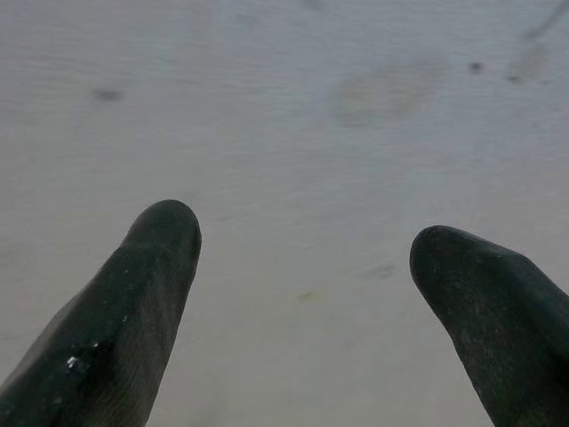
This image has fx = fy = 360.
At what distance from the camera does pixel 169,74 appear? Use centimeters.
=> 19.8cm.
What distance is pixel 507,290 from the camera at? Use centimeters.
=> 6.7cm.
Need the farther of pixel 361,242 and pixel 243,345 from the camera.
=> Pixel 243,345.
